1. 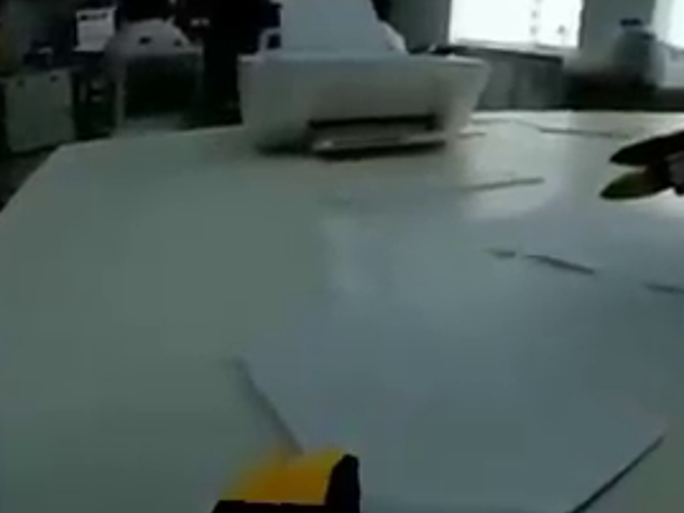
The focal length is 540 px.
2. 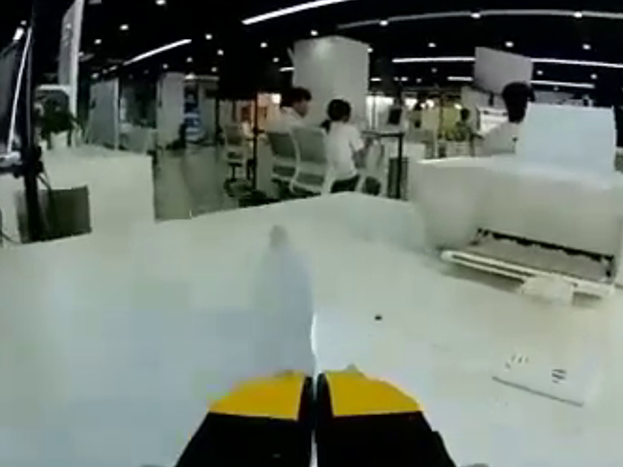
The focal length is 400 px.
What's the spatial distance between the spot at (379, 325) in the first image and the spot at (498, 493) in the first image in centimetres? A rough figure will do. approx. 16 centimetres
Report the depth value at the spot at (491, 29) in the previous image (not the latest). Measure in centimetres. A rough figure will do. approx. 391 centimetres
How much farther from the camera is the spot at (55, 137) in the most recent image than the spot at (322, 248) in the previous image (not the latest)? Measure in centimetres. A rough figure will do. 214 centimetres
